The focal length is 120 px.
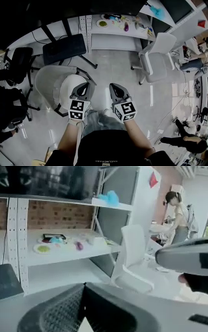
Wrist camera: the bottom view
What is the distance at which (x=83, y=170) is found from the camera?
0.47m

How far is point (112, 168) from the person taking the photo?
1.15 metres

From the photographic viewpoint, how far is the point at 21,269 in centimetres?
61.6

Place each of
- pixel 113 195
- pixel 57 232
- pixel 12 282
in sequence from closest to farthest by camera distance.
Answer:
pixel 12 282 < pixel 113 195 < pixel 57 232

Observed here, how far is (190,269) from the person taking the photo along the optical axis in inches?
4.84

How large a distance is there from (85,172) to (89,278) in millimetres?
1049

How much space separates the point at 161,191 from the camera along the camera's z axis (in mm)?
2529

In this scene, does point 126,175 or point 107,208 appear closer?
point 126,175

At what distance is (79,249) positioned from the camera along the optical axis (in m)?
0.91

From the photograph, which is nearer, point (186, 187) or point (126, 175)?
point (126, 175)

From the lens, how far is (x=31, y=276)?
3.362ft

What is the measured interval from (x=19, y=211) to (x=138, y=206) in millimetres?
1074

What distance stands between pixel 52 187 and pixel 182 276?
50.5 cm

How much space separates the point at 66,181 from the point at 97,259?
1181mm

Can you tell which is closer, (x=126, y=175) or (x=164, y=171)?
(x=126, y=175)

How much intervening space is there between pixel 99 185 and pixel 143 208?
62.1 cm

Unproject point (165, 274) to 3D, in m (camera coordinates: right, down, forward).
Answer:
(1.153, 0.509, 2.166)

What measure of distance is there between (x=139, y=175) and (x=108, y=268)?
1.04 meters

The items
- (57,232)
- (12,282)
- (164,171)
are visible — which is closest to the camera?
(12,282)

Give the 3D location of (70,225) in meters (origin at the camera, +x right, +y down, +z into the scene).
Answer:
(-0.418, -0.292, 1.387)

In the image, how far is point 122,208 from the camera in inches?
36.73

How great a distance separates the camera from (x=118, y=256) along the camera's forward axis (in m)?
1.25

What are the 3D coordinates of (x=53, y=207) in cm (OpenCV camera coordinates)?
(-55.8, -45.4, 115.0)
